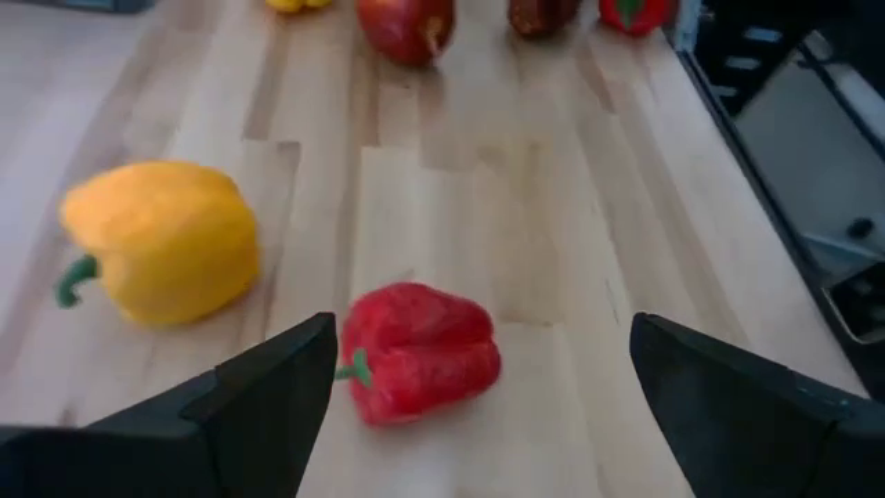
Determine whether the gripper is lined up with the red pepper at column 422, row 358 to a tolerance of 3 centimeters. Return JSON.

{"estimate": false}

